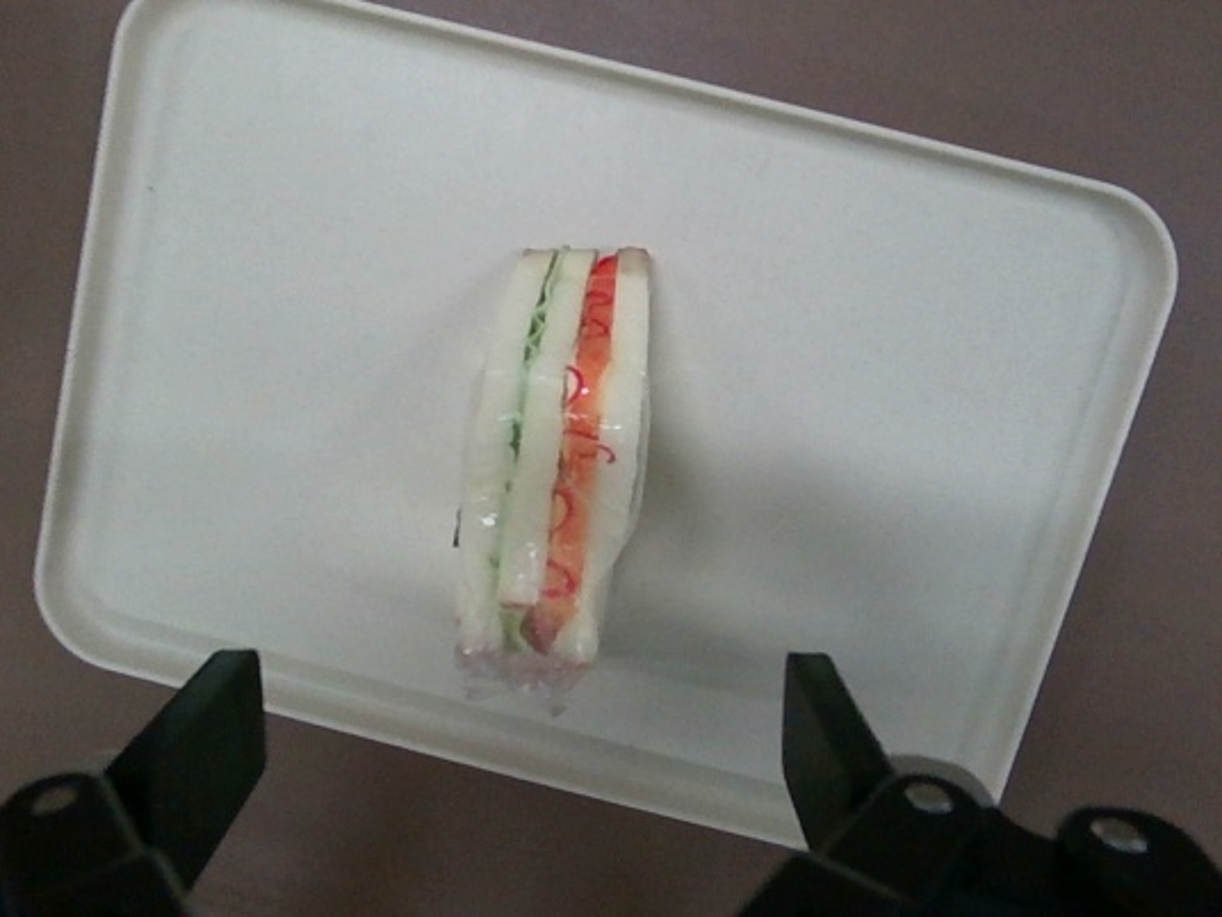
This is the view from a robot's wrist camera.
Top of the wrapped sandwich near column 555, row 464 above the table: 0.086 m
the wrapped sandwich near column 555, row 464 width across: 0.049 m
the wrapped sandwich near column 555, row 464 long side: 0.139 m
